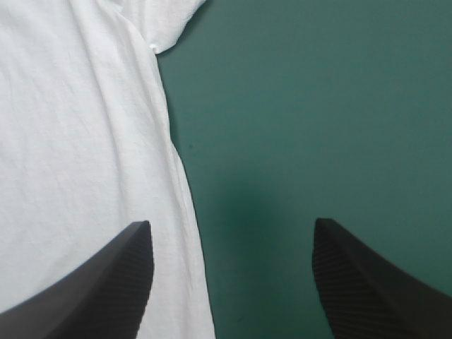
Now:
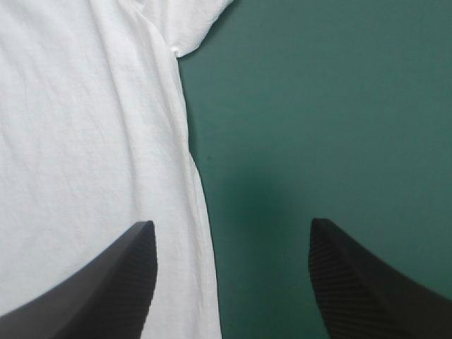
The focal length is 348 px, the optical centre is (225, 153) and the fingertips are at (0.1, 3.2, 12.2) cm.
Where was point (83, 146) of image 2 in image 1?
[69, 141]
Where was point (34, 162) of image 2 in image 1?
[21, 159]
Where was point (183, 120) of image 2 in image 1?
[163, 109]
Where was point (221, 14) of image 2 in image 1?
[195, 13]
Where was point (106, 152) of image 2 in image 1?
[92, 146]
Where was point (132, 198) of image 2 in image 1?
[118, 189]
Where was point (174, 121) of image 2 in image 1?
[155, 111]
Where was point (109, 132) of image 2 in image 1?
[94, 126]
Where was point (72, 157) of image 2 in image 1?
[59, 152]
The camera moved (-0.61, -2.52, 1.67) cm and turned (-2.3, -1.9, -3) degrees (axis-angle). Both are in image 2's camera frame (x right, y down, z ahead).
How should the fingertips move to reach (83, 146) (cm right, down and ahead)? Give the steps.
Same point in image 1: (69, 141)
Lens distortion: small
With the camera's turn undone = (69, 141) rotated by (2.3, 1.9, 3) degrees = (83, 119)
Parallax in y = 119 - 146 = -27 px
Pixels from centre = 119 - 153 = -34 px
Depth = (focal length · move down - pixels from centre · move ahead) / parallax = (348 · (-2.52) - (-34) · 1.67) / (-27) = (-876.96 - (-56.78)) / (-27) = -820.18 / (-27) = 30.4 cm
Right of the camera = (x - centre x) · depth / focal length = (83 - 225) · 30.4 / 348 = -12.4 cm
Down from the camera = (y - centre y) · depth / focal length = (146 - 153) · 30.4 / 348 = -0.6 cm
From the fingertips = (right, down, depth) - fingertips = (-12.4, -0.6, 30.4) - (0.1, 3.2, 12.2) = (-12.5, -3.8, 18.2) cm
Between the fingers? no
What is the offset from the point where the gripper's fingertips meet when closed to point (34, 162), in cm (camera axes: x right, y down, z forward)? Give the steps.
Same point in image 1: (21, 159)
Lens distortion: small
With the camera's turn undone = (21, 159) rotated by (2.3, 1.9, 3) degrees = (36, 135)
Parallax in y = 135 - 162 = -27 px
Pixels from centre = 135 - 153 = -18 px
Depth = (focal length · move down - pixels from centre · move ahead) / parallax = (348 · (-2.52) - (-18) · 1.67) / (-27) = (-876.96 - (-30.06)) / (-27) = -846.9 / (-27) = 31.4 cm
Right of the camera ≈ -17.0 cm
Down from the camera ≈ 0.9 cm
From the fingertips = (right, down, depth) - fingertips = (-17.0, 0.9, 31.4) - (0.1, 3.2, 12.2) = (-17.1, -2.3, 19.2) cm
Between the fingers? no
